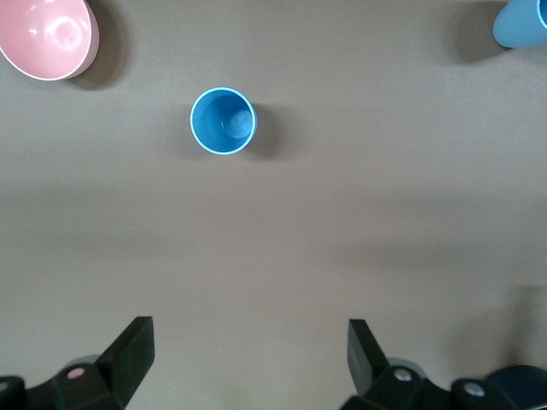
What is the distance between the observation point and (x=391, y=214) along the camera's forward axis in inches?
20.33

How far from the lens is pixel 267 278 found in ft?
1.826

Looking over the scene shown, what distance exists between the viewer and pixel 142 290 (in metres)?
0.578

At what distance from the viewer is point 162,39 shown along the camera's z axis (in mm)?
474

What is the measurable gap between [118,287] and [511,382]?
0.690 m

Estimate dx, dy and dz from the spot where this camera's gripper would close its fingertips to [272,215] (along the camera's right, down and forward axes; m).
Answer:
(0.005, -0.045, 0.365)

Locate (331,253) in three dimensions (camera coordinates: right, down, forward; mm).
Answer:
(90, 76, 539)

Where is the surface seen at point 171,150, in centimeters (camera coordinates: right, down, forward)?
(-16.2, -8.6, 51.3)

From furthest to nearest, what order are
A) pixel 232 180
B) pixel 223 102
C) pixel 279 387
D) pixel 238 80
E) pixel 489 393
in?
pixel 279 387, pixel 232 180, pixel 238 80, pixel 223 102, pixel 489 393

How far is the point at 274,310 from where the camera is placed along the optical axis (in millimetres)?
571

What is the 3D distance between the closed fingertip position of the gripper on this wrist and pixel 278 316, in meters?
0.431

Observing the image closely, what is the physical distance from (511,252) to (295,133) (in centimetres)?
39.0

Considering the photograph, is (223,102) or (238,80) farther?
(238,80)

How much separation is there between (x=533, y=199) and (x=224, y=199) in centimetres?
47.4

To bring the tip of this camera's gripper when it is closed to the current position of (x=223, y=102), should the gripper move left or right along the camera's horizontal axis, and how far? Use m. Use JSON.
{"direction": "left", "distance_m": 0.061}

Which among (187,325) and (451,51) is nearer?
(451,51)

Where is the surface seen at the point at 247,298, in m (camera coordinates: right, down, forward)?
(-0.049, 0.159, 0.568)

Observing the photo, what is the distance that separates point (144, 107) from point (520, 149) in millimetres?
563

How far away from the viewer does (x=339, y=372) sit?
59.5cm

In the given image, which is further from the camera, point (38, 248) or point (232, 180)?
point (38, 248)

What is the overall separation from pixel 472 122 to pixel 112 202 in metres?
0.569

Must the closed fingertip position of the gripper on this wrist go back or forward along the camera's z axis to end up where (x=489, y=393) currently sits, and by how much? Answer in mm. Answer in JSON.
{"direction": "back", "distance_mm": 71}

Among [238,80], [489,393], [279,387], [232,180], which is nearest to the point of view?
[489,393]

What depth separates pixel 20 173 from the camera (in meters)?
0.538

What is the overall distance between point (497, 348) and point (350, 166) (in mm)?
412

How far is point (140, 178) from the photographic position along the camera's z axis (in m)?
0.527

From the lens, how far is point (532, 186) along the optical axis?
492 millimetres
